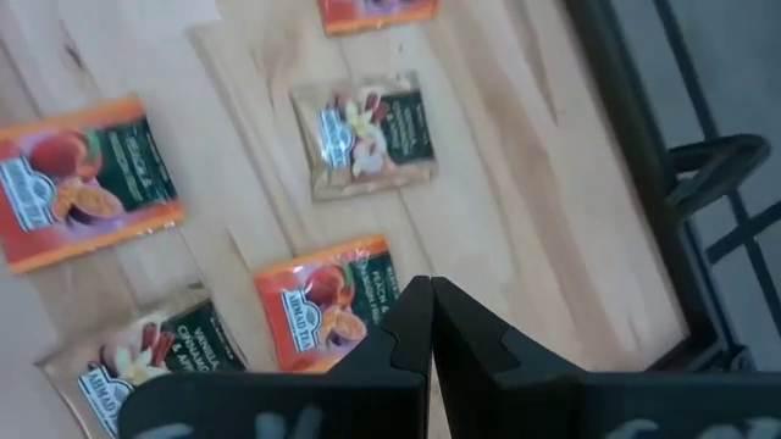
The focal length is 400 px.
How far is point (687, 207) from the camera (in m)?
0.27
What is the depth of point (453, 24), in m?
0.25
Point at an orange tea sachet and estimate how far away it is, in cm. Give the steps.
Position in the image: (330, 292)
Endpoints: (271, 326), (398, 288)
Apparent span = √((398 - 271)² + (326 - 288)²) = 133 px
True span ≈ 7.3 cm
Depth = focal length · true span / apparent span = 400 · 7.3 / 133 = 22.0 cm
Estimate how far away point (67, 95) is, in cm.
18.7
